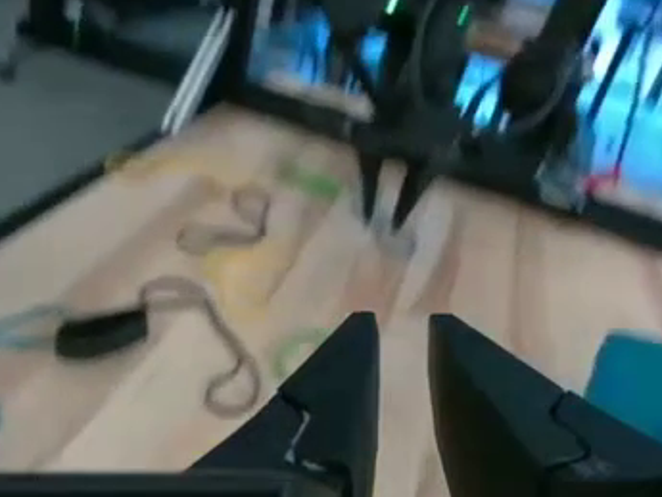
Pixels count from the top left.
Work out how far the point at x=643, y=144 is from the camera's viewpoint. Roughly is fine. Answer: 396 centimeters.
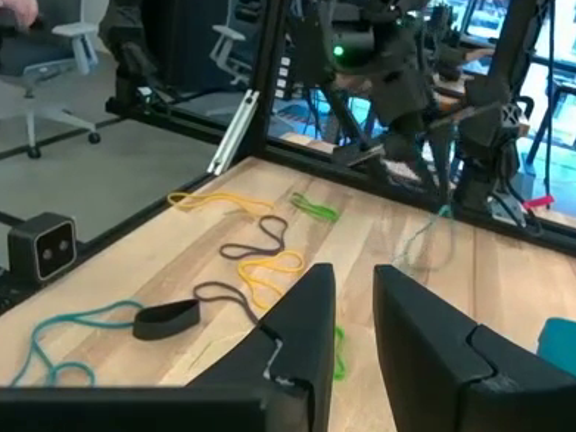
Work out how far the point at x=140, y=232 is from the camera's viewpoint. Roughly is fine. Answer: 53 centimeters.
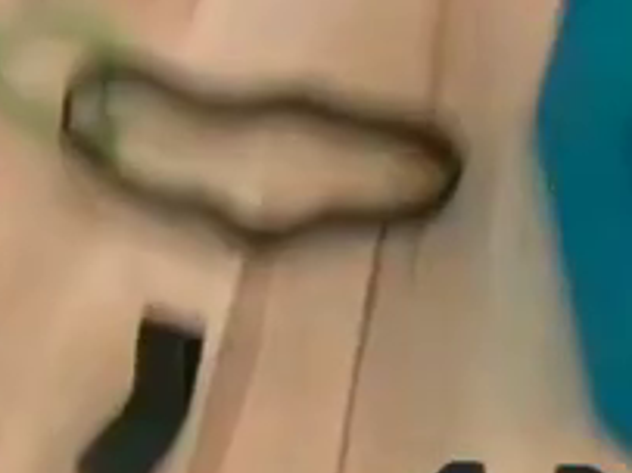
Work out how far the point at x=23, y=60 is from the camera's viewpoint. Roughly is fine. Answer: 40 centimeters.
